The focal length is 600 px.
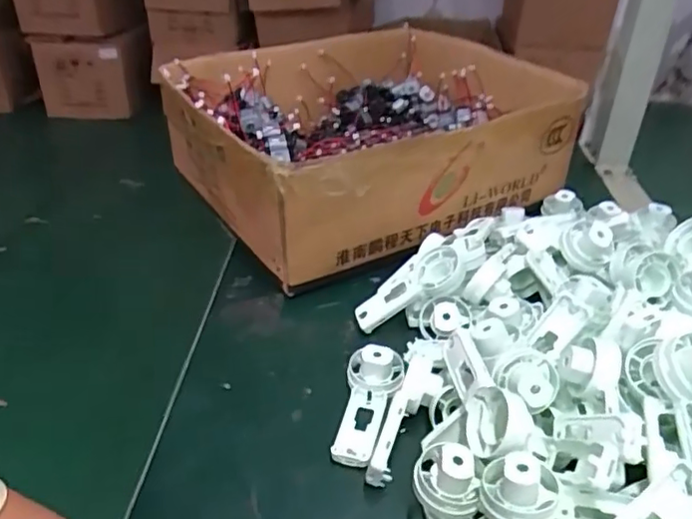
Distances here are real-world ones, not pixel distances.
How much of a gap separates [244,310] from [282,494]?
18.6cm

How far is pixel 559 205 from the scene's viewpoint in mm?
626

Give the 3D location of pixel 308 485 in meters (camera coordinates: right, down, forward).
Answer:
(-0.023, 0.136, 0.363)

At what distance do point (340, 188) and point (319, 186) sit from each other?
20 mm

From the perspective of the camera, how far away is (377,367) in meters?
0.424

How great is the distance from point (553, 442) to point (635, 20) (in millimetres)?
534

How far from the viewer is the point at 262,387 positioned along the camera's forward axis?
1.423 feet

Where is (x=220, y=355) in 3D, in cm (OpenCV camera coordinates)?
(-9.6, 7.4, 46.3)

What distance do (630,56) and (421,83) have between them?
243 mm

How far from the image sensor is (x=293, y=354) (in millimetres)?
462

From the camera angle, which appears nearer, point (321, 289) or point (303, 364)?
point (303, 364)

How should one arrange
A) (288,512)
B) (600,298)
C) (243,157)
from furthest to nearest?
1. (243,157)
2. (600,298)
3. (288,512)

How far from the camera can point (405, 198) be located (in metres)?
0.526

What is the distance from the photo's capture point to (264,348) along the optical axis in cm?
47.0

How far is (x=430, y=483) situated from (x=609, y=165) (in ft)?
1.797

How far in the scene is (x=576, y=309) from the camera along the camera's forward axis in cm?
40.6

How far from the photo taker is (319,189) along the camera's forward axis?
18.37 inches

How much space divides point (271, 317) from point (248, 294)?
3.9cm

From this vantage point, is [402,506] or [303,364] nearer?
[402,506]

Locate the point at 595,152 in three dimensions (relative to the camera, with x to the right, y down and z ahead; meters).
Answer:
(0.320, -0.138, 0.774)

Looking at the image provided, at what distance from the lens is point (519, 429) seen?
0.329 m

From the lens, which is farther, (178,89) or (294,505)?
(178,89)

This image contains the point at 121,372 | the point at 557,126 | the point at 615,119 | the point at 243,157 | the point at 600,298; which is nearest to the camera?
the point at 600,298
